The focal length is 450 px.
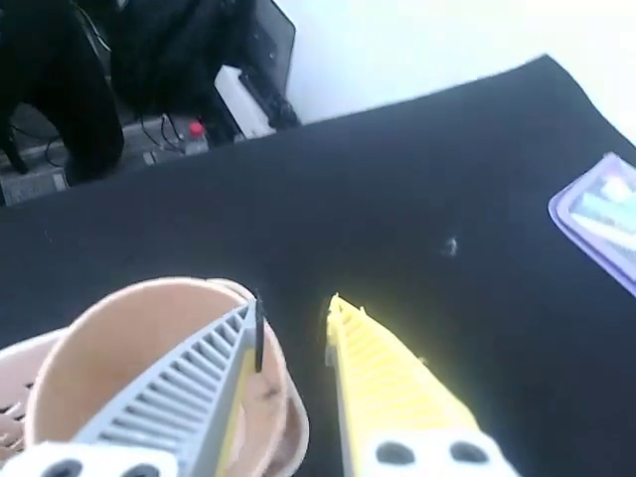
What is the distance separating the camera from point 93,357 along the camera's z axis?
0.534 ft

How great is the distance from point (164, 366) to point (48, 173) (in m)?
1.147

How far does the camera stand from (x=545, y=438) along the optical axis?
0.320m

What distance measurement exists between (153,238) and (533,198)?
34.5cm

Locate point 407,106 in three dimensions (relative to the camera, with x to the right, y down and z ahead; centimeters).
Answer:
(10.5, -13.1, 47.2)

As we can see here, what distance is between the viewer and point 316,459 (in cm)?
29.1

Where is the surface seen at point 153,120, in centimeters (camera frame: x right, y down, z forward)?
(-39.9, -29.1, 117.9)

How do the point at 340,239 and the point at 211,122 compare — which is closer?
the point at 340,239

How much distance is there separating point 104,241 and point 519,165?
0.386m

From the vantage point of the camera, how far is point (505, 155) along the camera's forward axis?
1.486 ft

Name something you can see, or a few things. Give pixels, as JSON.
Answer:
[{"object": "paper cup", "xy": [130, 348]}]

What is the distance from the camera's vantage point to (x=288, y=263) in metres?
0.360

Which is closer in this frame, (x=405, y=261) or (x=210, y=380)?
(x=210, y=380)

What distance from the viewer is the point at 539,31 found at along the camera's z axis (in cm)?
55.2

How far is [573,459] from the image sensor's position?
31.5 cm

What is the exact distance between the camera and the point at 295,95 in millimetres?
1002

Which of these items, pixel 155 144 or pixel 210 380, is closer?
pixel 210 380

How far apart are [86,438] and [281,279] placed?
0.278 meters
